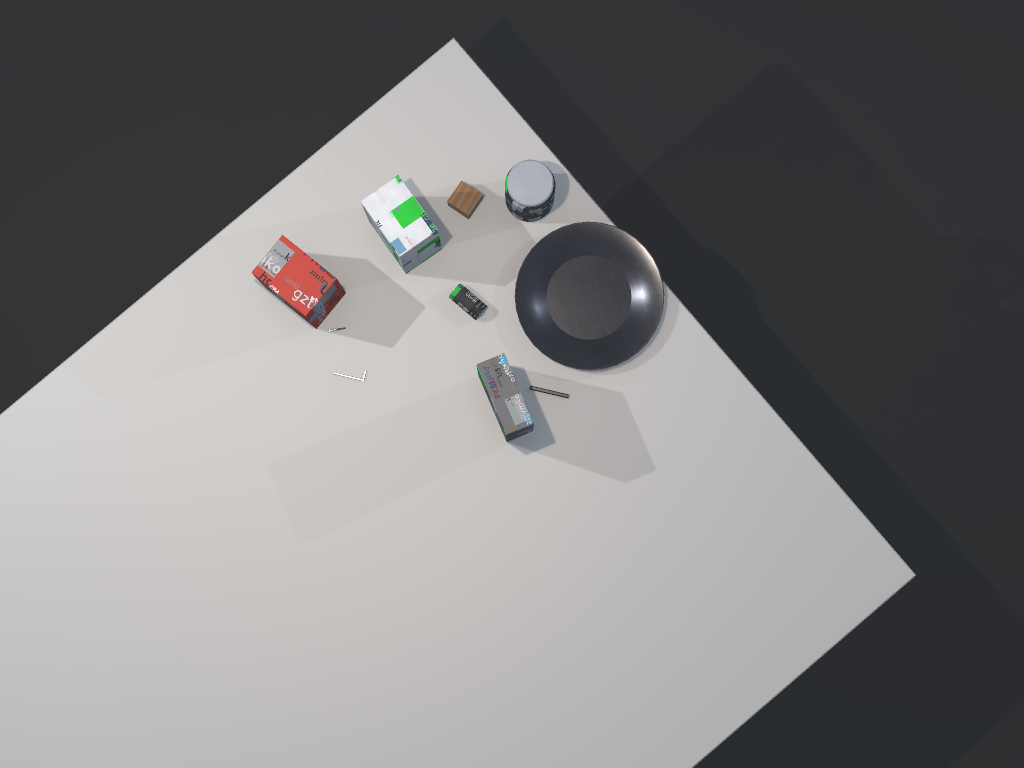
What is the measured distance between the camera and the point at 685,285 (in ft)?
12.318

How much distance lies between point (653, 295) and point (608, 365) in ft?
0.387

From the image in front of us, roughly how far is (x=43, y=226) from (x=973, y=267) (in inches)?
65.17

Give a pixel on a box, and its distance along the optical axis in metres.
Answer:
(299,281), 2.826 metres

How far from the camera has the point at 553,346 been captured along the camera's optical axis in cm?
296.1

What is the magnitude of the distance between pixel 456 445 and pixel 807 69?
1210 mm

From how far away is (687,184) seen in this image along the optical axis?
12.367ft

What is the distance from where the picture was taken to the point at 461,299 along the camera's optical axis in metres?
2.957

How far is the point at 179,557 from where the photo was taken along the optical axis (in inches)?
116.27

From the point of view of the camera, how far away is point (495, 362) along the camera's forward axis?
9.180 feet

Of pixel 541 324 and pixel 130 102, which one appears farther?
pixel 130 102

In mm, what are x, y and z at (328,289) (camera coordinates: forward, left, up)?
(2831, 246, 126)

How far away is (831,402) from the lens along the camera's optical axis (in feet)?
12.260

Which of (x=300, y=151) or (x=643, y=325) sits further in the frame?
(x=300, y=151)

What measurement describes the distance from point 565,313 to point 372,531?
1.340ft

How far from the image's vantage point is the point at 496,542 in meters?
2.955

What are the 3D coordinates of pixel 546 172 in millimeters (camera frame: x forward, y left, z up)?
(2868, -47, 287)

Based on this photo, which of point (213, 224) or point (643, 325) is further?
point (213, 224)
